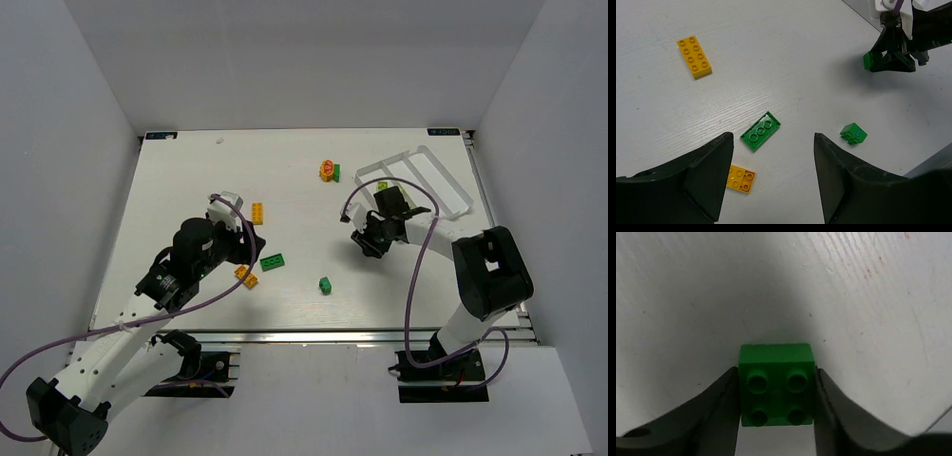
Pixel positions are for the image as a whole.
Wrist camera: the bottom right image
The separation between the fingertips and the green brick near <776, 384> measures 17 millimeters.
